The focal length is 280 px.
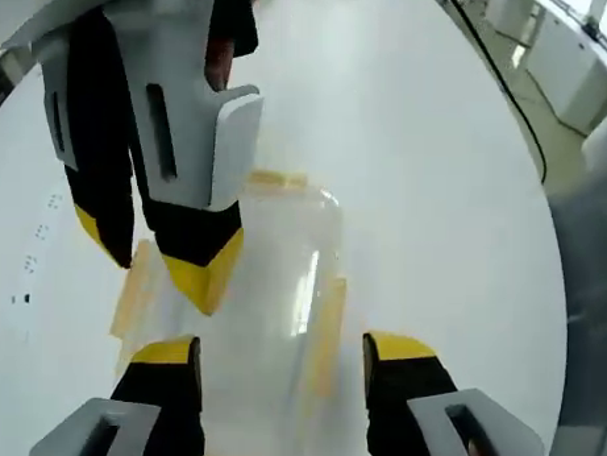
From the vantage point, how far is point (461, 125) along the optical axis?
292 millimetres

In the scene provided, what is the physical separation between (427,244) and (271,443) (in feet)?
0.67

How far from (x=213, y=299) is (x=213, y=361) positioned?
0.358 feet

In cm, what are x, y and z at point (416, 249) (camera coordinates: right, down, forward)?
(9.7, 2.0, 22.6)

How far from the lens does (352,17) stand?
0.41 metres

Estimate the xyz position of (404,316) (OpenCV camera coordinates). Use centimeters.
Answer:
(8.0, 7.0, 20.3)

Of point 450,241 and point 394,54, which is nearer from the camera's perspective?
point 450,241

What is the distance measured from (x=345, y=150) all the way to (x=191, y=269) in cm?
21.4

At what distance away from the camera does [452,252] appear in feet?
0.74

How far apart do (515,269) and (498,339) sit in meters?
0.07

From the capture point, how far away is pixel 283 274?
0.709 ft

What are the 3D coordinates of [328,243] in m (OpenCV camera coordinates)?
(0.020, 0.012, 0.228)

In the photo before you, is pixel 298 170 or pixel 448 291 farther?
pixel 298 170

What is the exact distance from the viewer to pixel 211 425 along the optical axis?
0.537ft

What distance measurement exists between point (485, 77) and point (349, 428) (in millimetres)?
519

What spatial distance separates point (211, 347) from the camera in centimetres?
19.0

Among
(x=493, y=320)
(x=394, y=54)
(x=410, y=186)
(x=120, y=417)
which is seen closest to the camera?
(x=120, y=417)

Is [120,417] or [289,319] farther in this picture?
[289,319]

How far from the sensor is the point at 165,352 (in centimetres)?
8.3

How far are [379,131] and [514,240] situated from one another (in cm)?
18.8

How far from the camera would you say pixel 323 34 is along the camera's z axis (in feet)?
1.23

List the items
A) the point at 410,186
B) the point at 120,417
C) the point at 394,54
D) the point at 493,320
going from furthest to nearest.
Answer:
the point at 394,54 → the point at 410,186 → the point at 493,320 → the point at 120,417

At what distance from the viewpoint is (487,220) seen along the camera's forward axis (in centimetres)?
23.8
